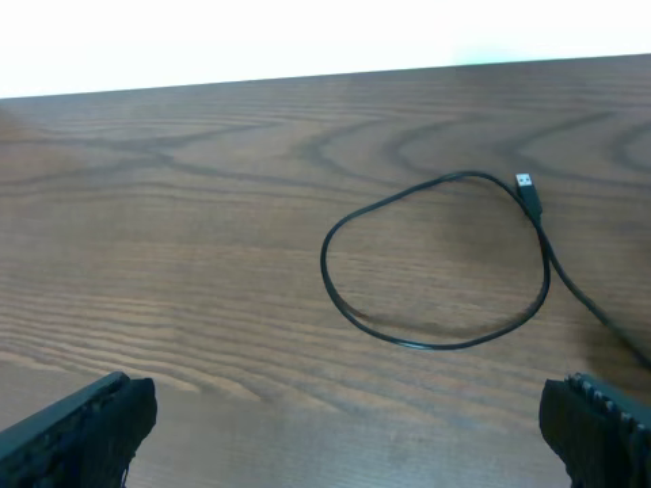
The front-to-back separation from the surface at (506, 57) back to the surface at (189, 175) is three inches.
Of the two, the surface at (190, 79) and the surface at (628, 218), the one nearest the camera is the surface at (628, 218).
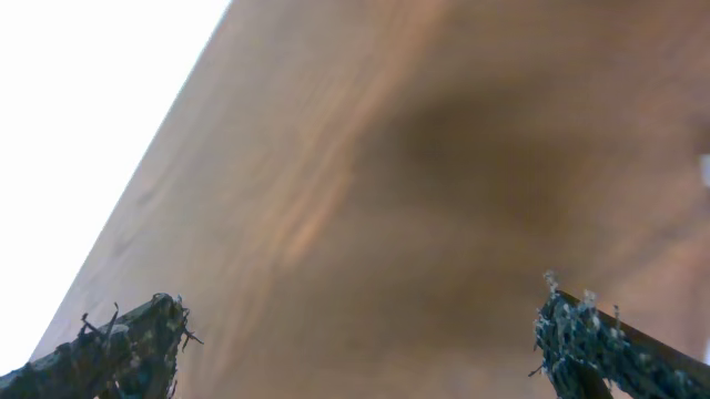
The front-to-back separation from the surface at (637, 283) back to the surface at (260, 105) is eight inches.
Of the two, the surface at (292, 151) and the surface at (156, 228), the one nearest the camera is the surface at (292, 151).
